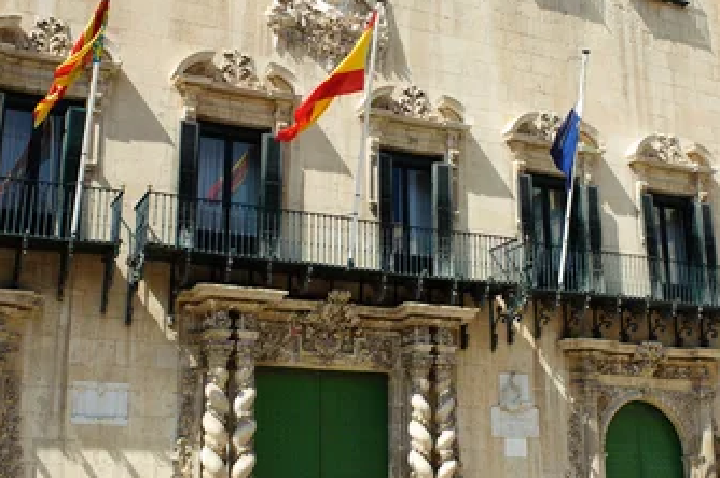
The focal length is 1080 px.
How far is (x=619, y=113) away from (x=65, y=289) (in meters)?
12.1

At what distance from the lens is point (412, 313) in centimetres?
1849

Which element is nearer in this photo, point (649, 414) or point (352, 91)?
point (352, 91)

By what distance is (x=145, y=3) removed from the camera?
735 inches

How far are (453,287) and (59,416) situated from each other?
22.5ft

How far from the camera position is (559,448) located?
2008 cm

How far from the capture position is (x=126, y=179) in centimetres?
1770

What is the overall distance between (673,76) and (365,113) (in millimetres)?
8342

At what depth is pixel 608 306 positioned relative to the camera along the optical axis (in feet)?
68.9

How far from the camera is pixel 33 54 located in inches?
682

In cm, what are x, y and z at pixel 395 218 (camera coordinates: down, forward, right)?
(-38, 1980, 65)

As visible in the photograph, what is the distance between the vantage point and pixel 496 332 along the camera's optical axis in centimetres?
1997

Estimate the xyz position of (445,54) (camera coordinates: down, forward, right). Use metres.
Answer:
(-3.62, 21.12, 1.67)

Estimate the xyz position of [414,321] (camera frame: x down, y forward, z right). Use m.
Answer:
(1.43, 18.68, 0.95)

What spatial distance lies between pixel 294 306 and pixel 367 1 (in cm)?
632

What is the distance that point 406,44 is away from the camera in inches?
818

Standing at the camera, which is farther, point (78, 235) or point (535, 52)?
point (535, 52)

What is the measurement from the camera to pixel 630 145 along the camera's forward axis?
74.0 feet

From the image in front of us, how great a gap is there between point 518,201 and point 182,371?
745cm

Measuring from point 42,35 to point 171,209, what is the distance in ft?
11.5
